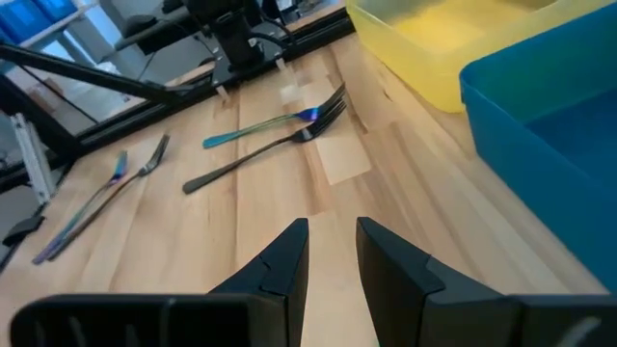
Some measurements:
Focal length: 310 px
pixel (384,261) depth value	79 mm
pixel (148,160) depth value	449 mm
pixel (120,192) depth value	415 mm
